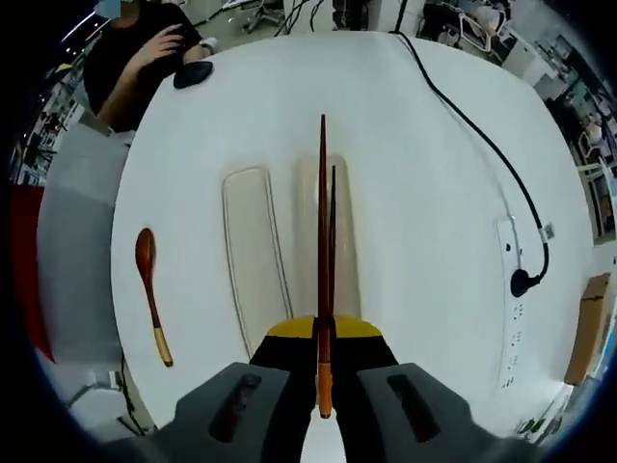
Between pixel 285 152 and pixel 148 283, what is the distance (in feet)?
0.773

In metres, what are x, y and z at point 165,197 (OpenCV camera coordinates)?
(-0.201, -0.038, 0.214)

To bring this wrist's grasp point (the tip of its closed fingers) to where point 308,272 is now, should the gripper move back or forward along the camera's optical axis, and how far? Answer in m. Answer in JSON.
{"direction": "forward", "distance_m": 0.050}

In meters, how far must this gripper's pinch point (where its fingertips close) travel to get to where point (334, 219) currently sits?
0.077

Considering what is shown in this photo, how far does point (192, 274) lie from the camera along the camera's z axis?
18.9cm

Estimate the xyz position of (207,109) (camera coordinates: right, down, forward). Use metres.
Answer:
(-0.169, -0.180, 0.245)

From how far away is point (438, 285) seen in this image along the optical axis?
0.174m

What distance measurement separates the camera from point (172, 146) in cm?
23.4

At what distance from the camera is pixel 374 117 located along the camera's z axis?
0.222 m

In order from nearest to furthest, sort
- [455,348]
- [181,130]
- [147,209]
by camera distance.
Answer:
[455,348] → [147,209] → [181,130]

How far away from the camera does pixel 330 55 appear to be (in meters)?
0.261

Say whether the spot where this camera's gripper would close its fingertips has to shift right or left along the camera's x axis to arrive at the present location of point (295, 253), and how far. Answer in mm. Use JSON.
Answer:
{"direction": "left", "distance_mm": 31}

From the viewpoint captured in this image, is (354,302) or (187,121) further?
(187,121)

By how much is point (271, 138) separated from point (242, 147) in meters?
0.037

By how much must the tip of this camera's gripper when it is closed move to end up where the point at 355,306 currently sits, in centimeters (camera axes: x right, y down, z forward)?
(2.0, 1.1, 3.1)

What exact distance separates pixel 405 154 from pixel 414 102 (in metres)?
0.103

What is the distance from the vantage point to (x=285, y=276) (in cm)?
18.4

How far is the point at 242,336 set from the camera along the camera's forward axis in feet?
0.565

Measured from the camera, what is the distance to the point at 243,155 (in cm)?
21.8

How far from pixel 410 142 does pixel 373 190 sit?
3.34 inches

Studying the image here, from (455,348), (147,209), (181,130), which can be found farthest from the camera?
(181,130)

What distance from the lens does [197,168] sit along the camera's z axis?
21.9cm

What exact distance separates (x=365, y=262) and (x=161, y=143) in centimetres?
34.5

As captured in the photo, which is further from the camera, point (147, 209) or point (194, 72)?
point (194, 72)

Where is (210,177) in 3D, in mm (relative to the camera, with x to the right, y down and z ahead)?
(-126, -57, 214)

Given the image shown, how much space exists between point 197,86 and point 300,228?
345mm
